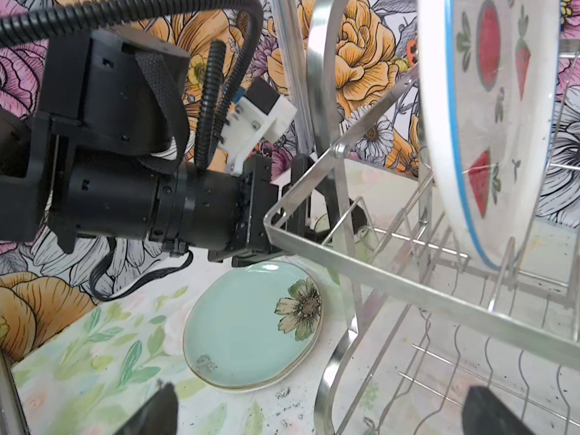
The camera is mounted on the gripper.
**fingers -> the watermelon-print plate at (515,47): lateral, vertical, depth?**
The move is 4.4 inches right, 2.9 inches up and 5.9 inches forward.

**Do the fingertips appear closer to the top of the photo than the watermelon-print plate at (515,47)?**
No.

